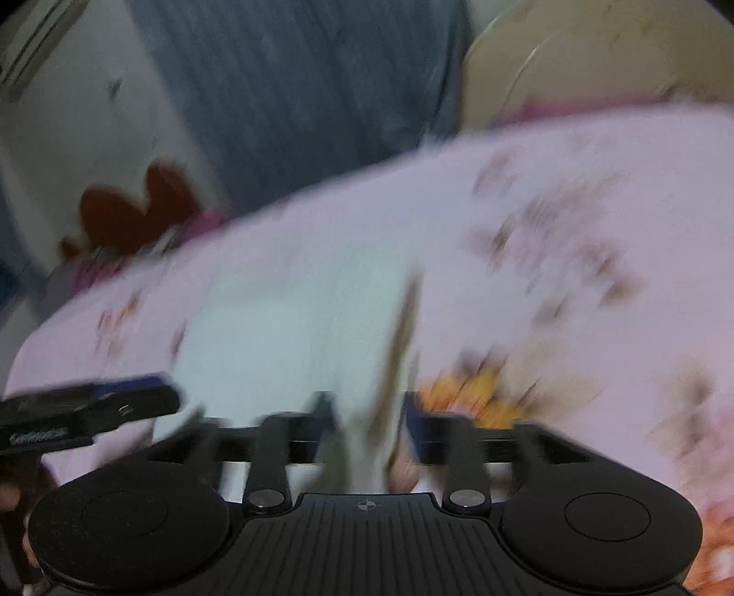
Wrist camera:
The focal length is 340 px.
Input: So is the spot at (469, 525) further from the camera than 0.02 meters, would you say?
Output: yes
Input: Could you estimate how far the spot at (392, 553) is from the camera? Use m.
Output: 0.046 meters
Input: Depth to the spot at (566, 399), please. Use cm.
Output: 16.2 centimeters
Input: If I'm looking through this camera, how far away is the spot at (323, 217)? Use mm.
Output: 419 millimeters
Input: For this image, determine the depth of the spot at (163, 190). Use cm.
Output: 151.2 centimeters
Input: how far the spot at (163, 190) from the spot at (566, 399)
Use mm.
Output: 1956 millimeters
